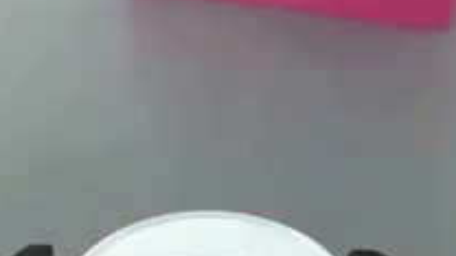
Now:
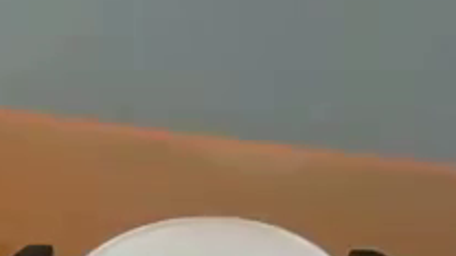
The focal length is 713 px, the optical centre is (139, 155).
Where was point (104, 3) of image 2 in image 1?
out of view
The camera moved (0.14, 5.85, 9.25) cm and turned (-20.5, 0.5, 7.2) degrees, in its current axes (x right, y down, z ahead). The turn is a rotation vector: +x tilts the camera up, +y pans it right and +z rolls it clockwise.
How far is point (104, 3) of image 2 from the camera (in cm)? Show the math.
Same point in image 1: out of view, so can't triangulate
Depth by eye ≈ 21.5 cm
